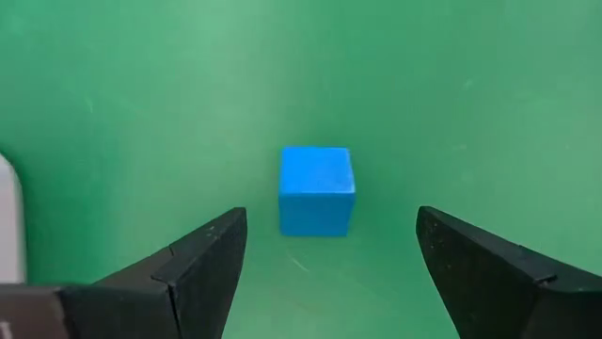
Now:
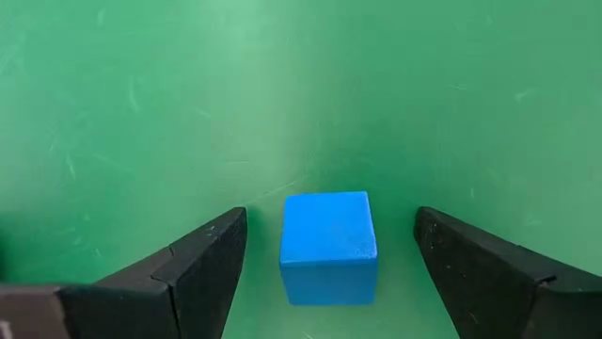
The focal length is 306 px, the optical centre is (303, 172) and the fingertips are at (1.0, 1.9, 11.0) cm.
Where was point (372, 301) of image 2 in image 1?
[349, 233]
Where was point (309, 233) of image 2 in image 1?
[301, 171]
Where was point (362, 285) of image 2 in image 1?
[342, 217]
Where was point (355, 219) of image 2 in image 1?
[338, 167]
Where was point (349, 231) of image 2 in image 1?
[334, 174]
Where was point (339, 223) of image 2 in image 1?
[323, 166]
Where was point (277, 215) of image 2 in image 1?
[273, 161]
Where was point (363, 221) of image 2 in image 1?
[344, 168]
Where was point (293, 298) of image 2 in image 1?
[286, 227]
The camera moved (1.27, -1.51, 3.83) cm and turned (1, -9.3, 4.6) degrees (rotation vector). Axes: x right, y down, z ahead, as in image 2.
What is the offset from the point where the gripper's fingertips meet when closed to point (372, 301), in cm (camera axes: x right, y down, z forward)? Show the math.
Match in image 1: (349, 233)
Lens distortion: small
Corrected for the turn = (349, 233) rotated by (-1, 9.3, -4.6) degrees = (407, 235)
Shift in y = 235 - 301 = -66 px
Pixels from centre = 235 - 172 = 63 px
Depth = (focal length * move down - pixels from centre * move ahead) / shift = (306 * (-1.51) - 63 * 3.83) / (-66) = (-462.06 - 241.29) / (-66) = -703.35 / (-66) = 10.7 cm
Right of the camera = (x - centre x) * depth / focal length = (372 - 303) * 10.7 / 306 = 2.4 cm
Down from the camera = (y - centre y) * depth / focal length = (301 - 172) * 10.7 / 306 = 4.5 cm
From the fingertips = (right, down, depth) - fingertips = (2.4, 4.5, 10.7) - (1.0, 1.9, 11.0) = (1.4, 2.6, -0.3) cm
If I closed now, would that point be between the fingertips? no
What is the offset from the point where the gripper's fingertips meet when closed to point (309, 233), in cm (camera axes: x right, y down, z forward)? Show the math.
Match in image 1: (301, 171)
Lens distortion: small
Corrected for the turn = (301, 171) rotated by (-1, 9.3, -4.6) degrees = (351, 175)
Shift in y = 175 - 233 = -58 px
Pixels from centre = 175 - 172 = 3 px
Depth = (focal length * move down - pixels from centre * move ahead) / shift = (306 * (-1.51) - 3 * 3.83) / (-58) = (-462.06 - 11.49) / (-58) = -473.55 / (-58) = 8.2 cm
Right of the camera = (x - centre x) * depth / focal length = (309 - 303) * 8.2 / 306 = 0.2 cm
Down from the camera = (y - centre y) * depth / focal length = (233 - 172) * 8.2 / 306 = 1.6 cm
From the fingertips = (right, down, depth) - fingertips = (0.2, 1.6, 8.2) - (1.0, 1.9, 11.0) = (-0.8, -0.3, -2.8) cm
If I closed now, would that point be between the fingertips? maybe
